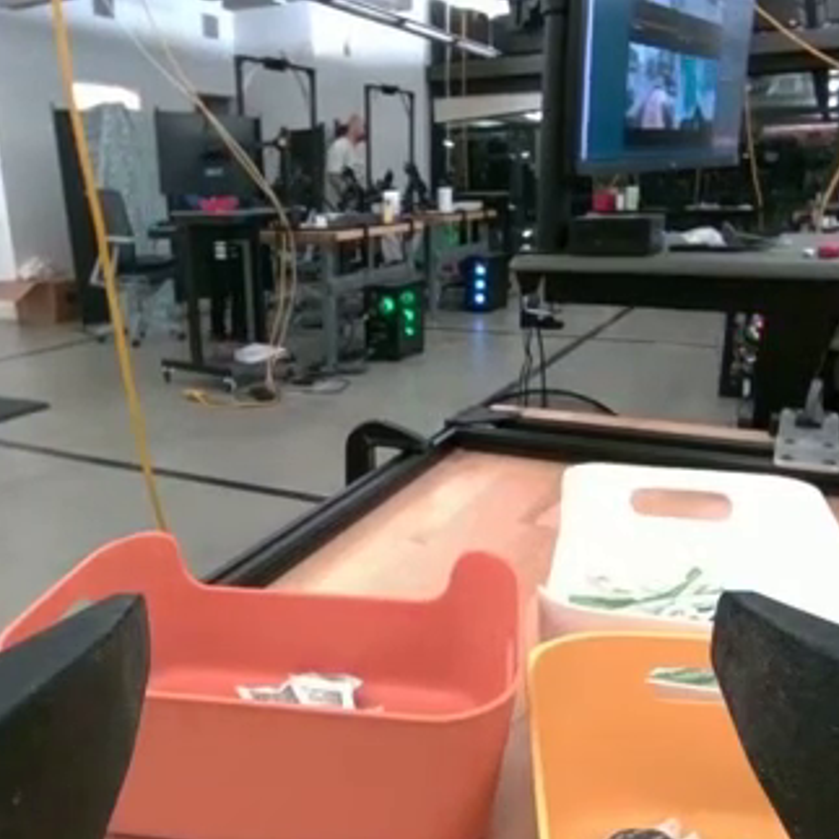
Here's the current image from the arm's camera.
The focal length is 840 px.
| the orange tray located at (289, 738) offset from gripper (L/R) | 3 centimeters to the left |
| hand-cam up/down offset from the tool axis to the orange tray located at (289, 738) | 13 centimeters down |
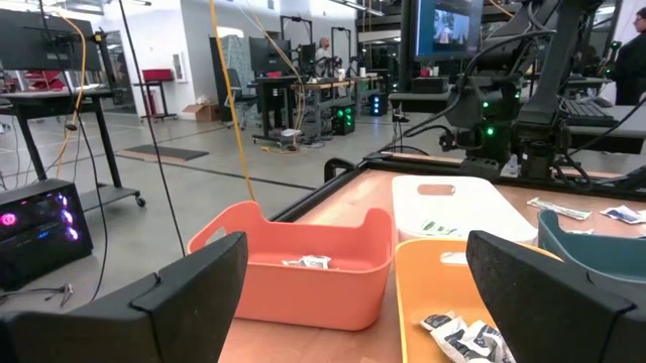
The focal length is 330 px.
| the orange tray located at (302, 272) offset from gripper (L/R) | 3 centimeters to the left |
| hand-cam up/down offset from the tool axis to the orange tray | 11 centimeters down |
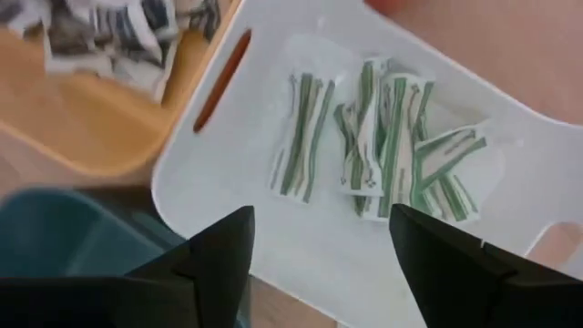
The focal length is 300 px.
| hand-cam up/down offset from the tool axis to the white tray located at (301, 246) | 7 centimeters down |
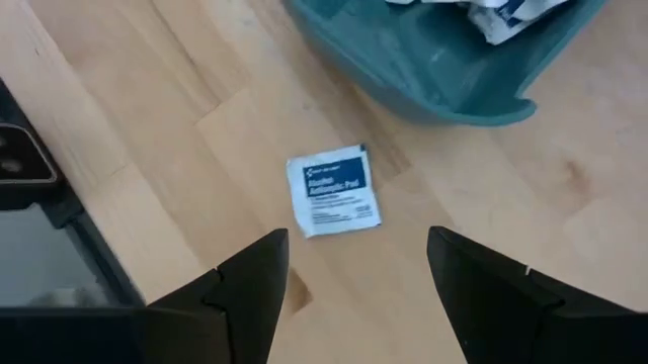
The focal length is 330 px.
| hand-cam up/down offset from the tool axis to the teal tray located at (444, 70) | 5 centimeters up |
